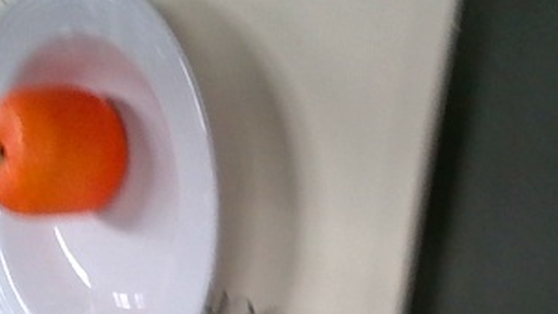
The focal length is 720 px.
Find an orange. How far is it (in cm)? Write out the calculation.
Location: (52, 148)
Opposite edges: (52, 85), (52, 215)
Apparent span = 215 - 85 = 130 px
Physical span ~ 6.4 cm
Depth = focal length * physical span / apparent span = 720 * 6.4 / 130 = 35.4 cm
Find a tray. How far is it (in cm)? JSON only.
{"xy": [329, 144], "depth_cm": 30.1}
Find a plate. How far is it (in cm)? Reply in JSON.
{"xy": [124, 311], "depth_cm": 39.5}
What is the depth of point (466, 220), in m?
0.269
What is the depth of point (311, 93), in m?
0.306
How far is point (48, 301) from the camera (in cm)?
42.3
